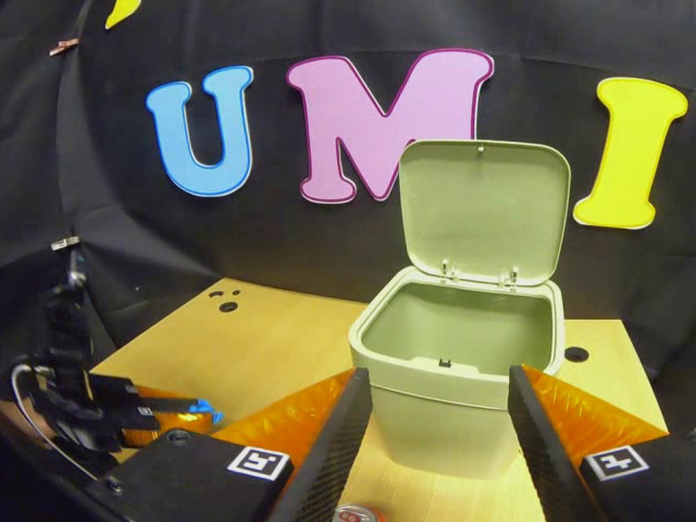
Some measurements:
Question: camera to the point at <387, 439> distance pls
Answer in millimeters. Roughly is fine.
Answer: 367 millimetres

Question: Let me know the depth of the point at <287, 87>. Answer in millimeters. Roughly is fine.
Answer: 544 millimetres

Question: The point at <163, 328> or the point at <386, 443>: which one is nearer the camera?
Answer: The point at <386, 443>

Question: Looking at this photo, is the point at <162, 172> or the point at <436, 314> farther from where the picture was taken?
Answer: The point at <162, 172>

